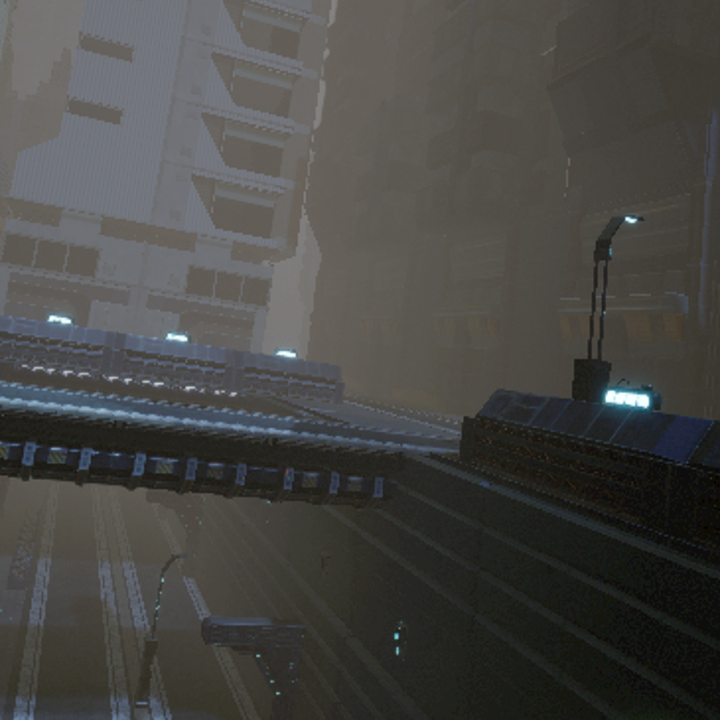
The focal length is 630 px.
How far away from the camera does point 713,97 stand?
2865 cm

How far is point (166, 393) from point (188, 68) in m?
37.6

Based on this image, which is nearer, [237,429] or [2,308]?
[237,429]

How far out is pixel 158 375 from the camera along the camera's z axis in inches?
1176

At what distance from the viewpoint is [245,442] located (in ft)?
54.8

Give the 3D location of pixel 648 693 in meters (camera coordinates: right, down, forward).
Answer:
(4.31, 5.06, 11.56)

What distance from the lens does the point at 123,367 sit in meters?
29.2

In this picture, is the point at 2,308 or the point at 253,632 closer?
the point at 253,632

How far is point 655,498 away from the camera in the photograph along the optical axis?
40.4 ft

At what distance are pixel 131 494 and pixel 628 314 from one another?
43.9 meters

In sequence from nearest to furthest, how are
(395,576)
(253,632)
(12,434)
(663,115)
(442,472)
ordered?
(12,434)
(442,472)
(395,576)
(253,632)
(663,115)

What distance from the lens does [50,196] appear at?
4937 cm

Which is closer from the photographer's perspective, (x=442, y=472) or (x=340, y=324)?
(x=442, y=472)

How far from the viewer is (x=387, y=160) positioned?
164 feet

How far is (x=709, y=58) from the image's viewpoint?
28.7 m

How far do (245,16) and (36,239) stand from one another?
29.3 m

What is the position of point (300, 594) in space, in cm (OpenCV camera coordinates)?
(-239, 840, 2438)

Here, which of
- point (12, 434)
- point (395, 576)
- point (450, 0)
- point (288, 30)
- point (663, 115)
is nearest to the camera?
point (12, 434)

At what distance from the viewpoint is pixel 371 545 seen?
2002 cm

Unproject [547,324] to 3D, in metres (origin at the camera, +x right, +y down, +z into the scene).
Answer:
(9.92, -2.21, 36.85)

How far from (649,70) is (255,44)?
1598 inches

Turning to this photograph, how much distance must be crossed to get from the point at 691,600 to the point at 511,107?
34.9 metres

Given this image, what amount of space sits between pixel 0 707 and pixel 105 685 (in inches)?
163
